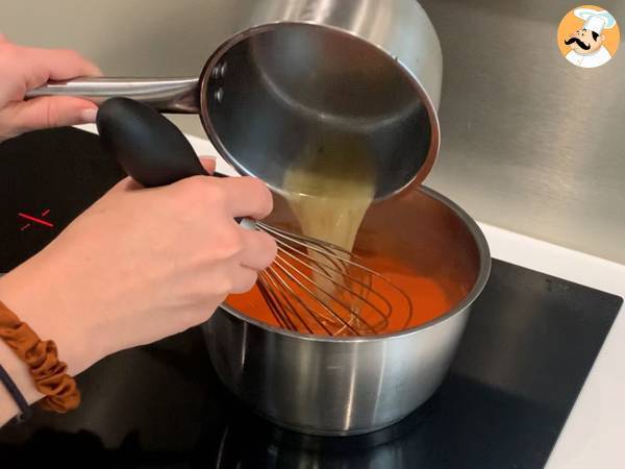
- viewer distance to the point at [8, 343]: 67.6 cm
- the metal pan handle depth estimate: 77.2 cm
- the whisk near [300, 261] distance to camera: 84.4 cm
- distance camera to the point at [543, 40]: 88.4 cm
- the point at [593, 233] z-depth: 96.2 cm
